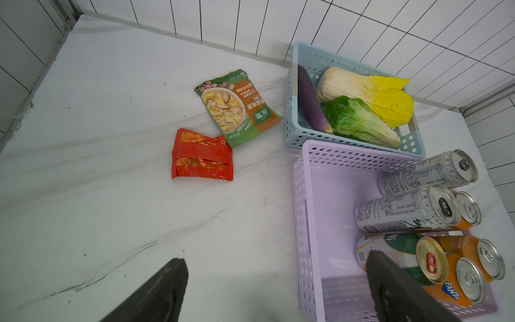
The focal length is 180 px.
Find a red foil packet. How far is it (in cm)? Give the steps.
Position in the image: (201, 153)
Edge pixels: (172, 153), (232, 155)
Size in pixels = sqrt((232 - 172)^2 + (155 - 153)^2) = 60 px
Actual size ≈ 9.7 cm
Distance from the camera = focal length * actual size / size in pixels = 180 * 9.7 / 60 = 29.1 cm
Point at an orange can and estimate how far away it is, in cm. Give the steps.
Position in the image: (462, 291)
Edge pixels: (449, 303), (474, 264)
Size in pixels = sqrt((474 - 449)^2 + (303 - 264)^2) = 46 px
Actual size ≈ 6.6 cm
Distance from the camera = focal length * actual size / size in pixels = 180 * 6.6 / 46 = 25.8 cm
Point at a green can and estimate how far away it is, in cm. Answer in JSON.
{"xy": [414, 251], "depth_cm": 24.0}
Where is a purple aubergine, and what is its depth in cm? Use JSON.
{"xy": [310, 108], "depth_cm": 36.0}
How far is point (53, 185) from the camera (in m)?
0.247
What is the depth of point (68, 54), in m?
0.317
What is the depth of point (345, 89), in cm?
38.2
